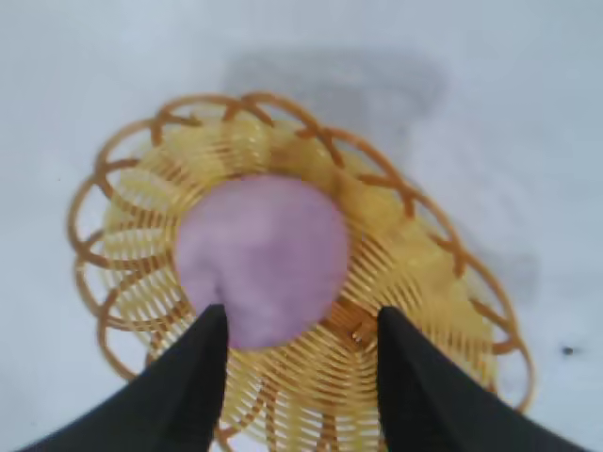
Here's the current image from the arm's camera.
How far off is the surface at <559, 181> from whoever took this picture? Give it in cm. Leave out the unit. 26.7
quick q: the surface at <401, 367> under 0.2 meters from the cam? yes
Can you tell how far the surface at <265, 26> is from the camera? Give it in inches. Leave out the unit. 10.1
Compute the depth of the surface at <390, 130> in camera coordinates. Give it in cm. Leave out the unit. 26.3
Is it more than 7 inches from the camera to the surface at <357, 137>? yes
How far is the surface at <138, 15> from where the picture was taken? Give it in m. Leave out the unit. 0.259
